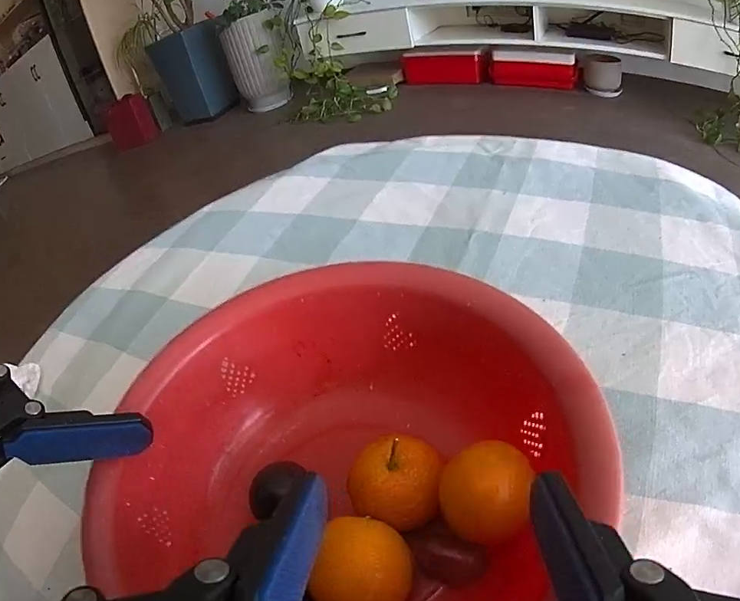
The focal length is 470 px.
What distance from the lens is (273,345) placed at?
219mm

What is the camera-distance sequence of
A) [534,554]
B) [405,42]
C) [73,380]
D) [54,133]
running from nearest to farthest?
[534,554], [73,380], [405,42], [54,133]

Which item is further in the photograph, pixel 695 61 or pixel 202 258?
pixel 695 61

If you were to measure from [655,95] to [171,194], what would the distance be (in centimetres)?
200.0

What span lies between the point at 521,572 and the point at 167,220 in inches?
67.75

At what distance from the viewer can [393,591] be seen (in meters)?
0.13

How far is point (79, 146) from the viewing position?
3.05 meters

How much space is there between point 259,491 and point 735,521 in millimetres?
202

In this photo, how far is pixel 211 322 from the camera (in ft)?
0.69

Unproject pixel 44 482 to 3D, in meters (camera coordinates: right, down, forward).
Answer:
(-0.213, 0.105, 0.231)

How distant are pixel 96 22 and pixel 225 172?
172.7cm

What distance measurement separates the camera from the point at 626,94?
1580mm

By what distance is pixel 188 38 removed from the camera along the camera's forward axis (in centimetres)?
195.6

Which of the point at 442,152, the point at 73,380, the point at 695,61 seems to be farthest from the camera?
the point at 695,61

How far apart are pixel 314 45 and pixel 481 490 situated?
6.725 feet

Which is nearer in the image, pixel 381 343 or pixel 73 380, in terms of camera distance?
pixel 381 343

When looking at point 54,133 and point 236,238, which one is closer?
point 236,238

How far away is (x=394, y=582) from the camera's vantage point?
135 millimetres

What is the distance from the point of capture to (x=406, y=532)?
0.529ft

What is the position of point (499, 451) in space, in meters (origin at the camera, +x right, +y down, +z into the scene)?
(0.044, 0.051, 0.149)

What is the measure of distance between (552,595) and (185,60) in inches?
99.95

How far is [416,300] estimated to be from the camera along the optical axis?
20.2cm

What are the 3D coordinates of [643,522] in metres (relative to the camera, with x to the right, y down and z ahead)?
(0.109, 0.087, 0.149)
